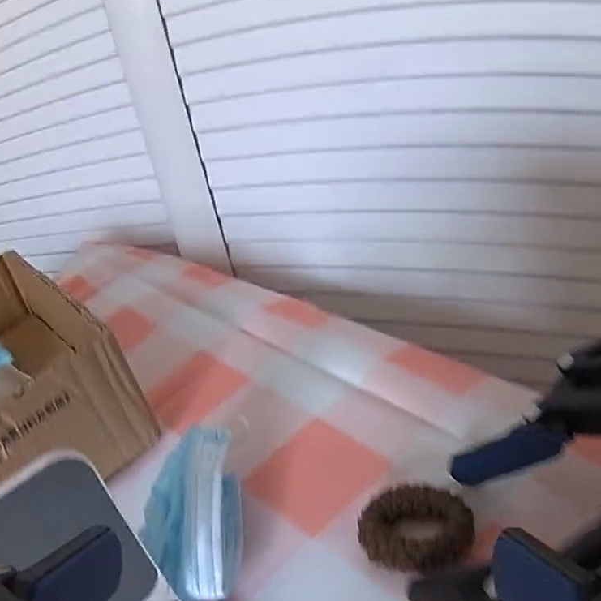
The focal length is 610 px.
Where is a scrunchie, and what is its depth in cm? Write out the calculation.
Location: (418, 525)
Opposite edges: (356, 532), (475, 524)
Span in pixels = √((475 − 356)² + (532 − 524)²) = 119 px
Real span ≈ 5.0 cm
Distance from the camera = focal length × real span / span in pixels = 610 × 5.0 / 119 = 25.6 cm
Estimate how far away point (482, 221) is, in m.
0.411
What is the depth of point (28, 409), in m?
0.271
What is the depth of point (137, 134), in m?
0.513
